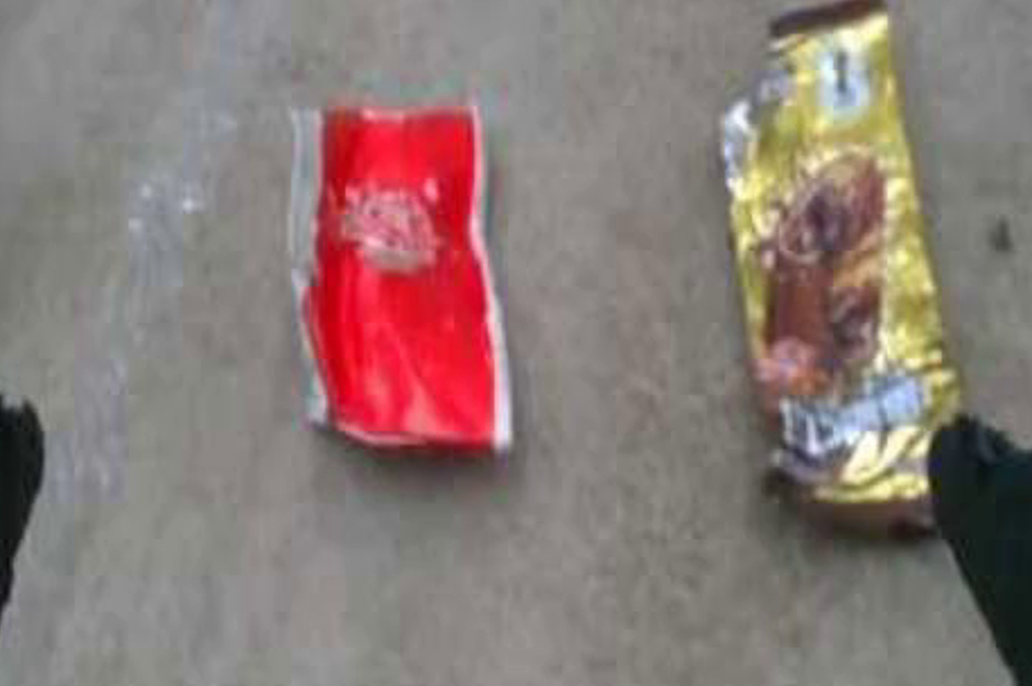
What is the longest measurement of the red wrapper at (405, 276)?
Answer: 148 mm
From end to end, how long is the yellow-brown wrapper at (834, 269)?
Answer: 203 mm
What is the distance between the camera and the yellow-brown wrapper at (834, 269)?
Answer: 444 mm
